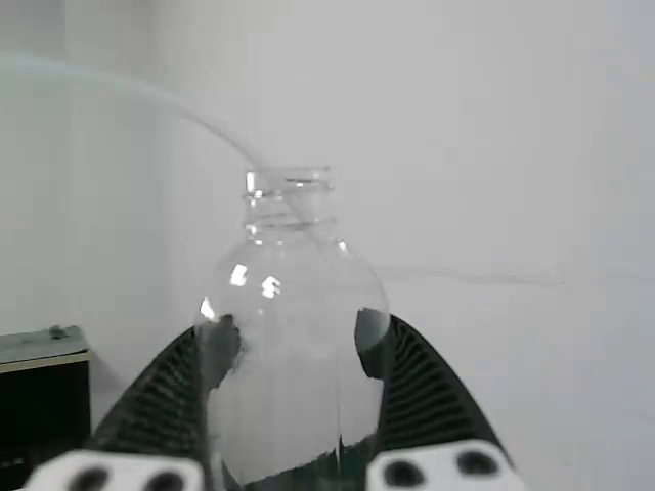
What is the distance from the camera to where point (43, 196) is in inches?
49.19

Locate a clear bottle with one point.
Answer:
[292,266]

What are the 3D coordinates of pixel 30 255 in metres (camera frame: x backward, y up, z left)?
(-1.265, -0.038, 0.791)

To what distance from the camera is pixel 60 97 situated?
121.5cm

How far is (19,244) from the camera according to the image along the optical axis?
1258 millimetres

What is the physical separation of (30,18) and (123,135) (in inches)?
15.83

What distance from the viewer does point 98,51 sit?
1134 mm

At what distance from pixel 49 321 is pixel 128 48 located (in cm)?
76.3

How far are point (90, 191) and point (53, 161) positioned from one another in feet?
0.553

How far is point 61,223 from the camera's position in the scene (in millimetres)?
1265

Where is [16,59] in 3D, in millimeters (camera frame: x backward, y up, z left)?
(-1198, 469, 788)

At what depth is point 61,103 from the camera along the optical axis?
3.995 feet

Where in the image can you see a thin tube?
[195,117]

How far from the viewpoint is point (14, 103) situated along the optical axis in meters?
1.216

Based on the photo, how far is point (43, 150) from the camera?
123.3 centimetres
